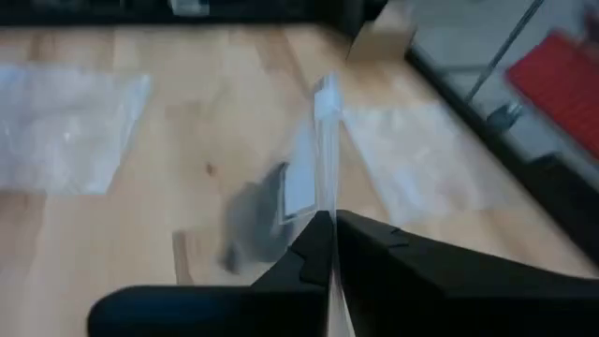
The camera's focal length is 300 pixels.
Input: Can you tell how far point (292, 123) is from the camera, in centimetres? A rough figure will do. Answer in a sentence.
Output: Its depth is about 34 centimetres.
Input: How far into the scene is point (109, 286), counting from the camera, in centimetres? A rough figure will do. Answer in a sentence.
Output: That's 21 centimetres.
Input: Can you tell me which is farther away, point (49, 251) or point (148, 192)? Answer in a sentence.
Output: I think point (148, 192).
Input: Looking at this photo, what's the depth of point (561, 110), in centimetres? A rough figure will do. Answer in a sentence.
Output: The camera is 104 centimetres from point (561, 110).
